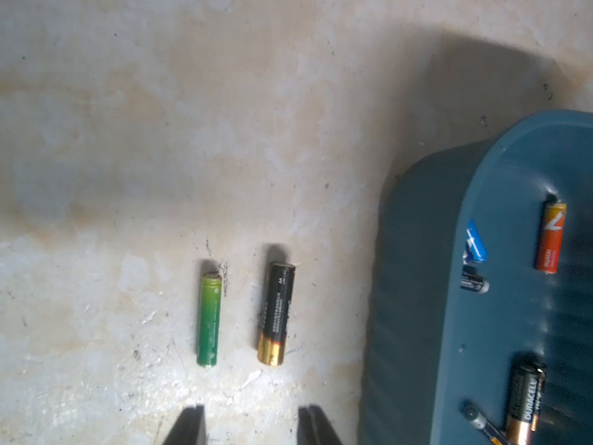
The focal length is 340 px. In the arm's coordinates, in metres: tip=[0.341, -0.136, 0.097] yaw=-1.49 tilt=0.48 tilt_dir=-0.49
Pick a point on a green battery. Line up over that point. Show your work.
Green battery: pixel (209, 306)
Going straight down, the gripper lands at: (218, 330)
Error right in the image ≈ -0.004 m
Error up in the image ≈ 0.011 m
Image right, in the arm's axes = (cos(yaw), sin(yaw)) = (cos(-1.49), sin(-1.49)) = (0.081, -0.997)
Image up, in the arm's axes = (-sin(yaw), cos(yaw)) = (0.997, 0.081)
Move = error right * image right + error up * image up = -0.004 * (0.081, -0.997) + 0.011 * (0.997, 0.081) = (0.011, 0.005) m
New position = tip + move = (0.341, -0.136) + (0.011, 0.005) = (0.352, -0.131) m
Length of the move = sqrt(0.011^2 + 0.005^2) = 0.012 m
Lined up before the move (within 0.02 m)? 0.012 < 0.02, so yes
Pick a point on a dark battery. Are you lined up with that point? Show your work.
Dark battery: pixel (280, 279)
Going straight down, the gripper lands at: (218, 330)
Error right in the image ≈ 0.030 m
Error up in the image ≈ 0.023 m
Image right, in the arm's axes = (cos(yaw), sin(yaw)) = (cos(-1.49), sin(-1.49)) = (0.081, -0.997)
Image up, in the arm's axes = (-sin(yaw), cos(yaw)) = (0.997, 0.081)
Move = error right * image right + error up * image up = 0.030 * (0.081, -0.997) + 0.023 * (0.997, 0.081) = (0.025, -0.028) m
New position = tip + move = (0.341, -0.136) + (0.025, -0.028) = (0.366, -0.164) m
Length of the move = sqrt(0.025^2 + (-0.028)^2) = 0.038 m
Lined up (within 0.02 m)? 0.038 >= 0.02, so no
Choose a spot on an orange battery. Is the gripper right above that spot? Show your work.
Orange battery: pixel (555, 210)
Going straight down, the gripper lands at: (218, 330)
Error right in the image ≈ 0.216 m
Error up in the image ≈ 0.054 m
Image right, in the arm's axes = (cos(yaw), sin(yaw)) = (cos(-1.49), sin(-1.49)) = (0.081, -0.997)
Image up, in the arm's axes = (-sin(yaw), cos(yaw)) = (0.997, 0.081)
Move = error right * image right + error up * image up = 0.216 * (0.081, -0.997) + 0.054 * (0.997, 0.081) = (0.071, -0.211) m
New position = tip + move = (0.341, -0.136) + (0.071, -0.211) = (0.412, -0.347) m
Length of the move = sqrt(0.071^2 + (-0.211)^2) = 0.223 m
Lined up (within 0.02 m)? 0.223 >= 0.02, so no
